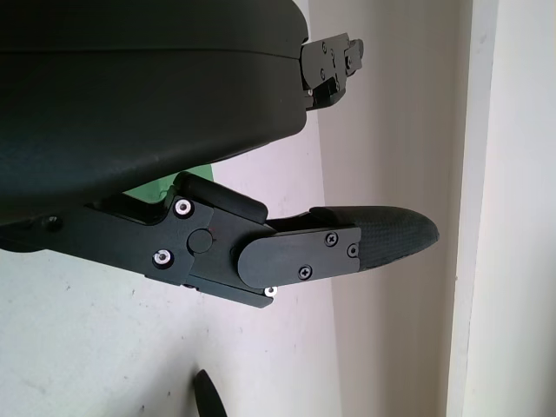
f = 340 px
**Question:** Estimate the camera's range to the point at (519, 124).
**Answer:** 41 centimetres.

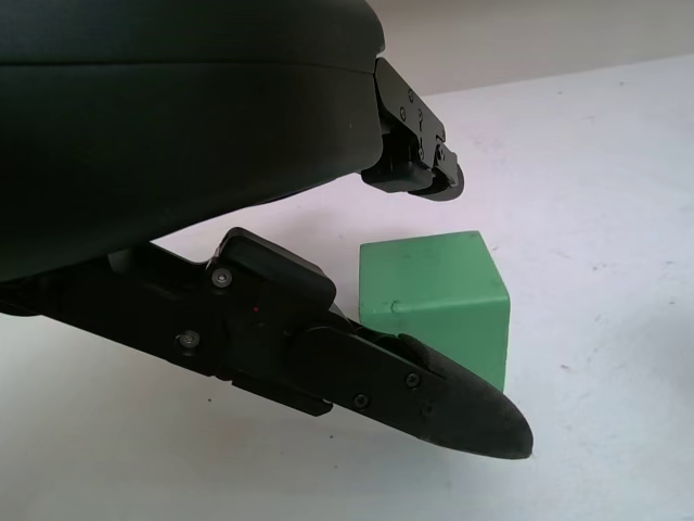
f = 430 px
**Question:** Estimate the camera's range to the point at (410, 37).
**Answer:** 44 centimetres.

